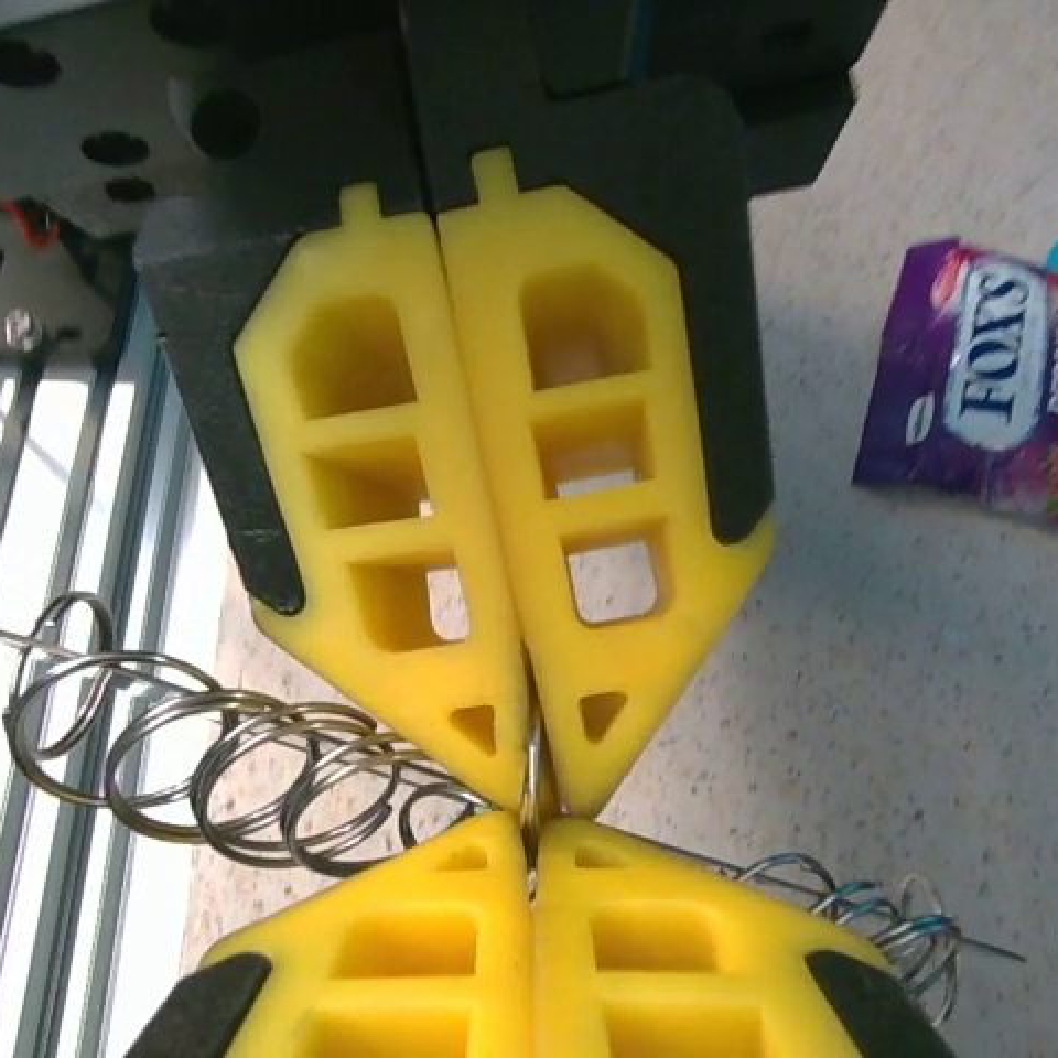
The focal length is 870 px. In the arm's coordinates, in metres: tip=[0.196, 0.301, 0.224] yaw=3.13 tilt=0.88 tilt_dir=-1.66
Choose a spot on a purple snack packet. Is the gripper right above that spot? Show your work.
Purple snack packet: pixel (1050, 397)
Where the gripper would land: (471, 899)
Error right in the image ≈ 0.230 m
Error up in the image ≈ 0.186 m
Image right, in the arm's axes = (cos(yaw), sin(yaw)) = (cos(3.13), sin(3.13)) = (-1.000, 0.012)
Image up, in the arm's axes = (-sin(yaw), cos(yaw)) = (-0.012, -1.000)
Move = error right * image right + error up * image up = 0.230 * (-1.000, 0.012) + 0.186 * (-0.012, -1.000) = (-0.232, -0.183) m
Target = tip + move = (0.196, 0.301) + (-0.232, -0.183) = (-0.036, 0.118) m
Distance to move = sqrt((-0.232)^2 + (-0.183)^2) = 0.295 m
Lined up (within 0.02 m)? 0.295 >= 0.02, so no
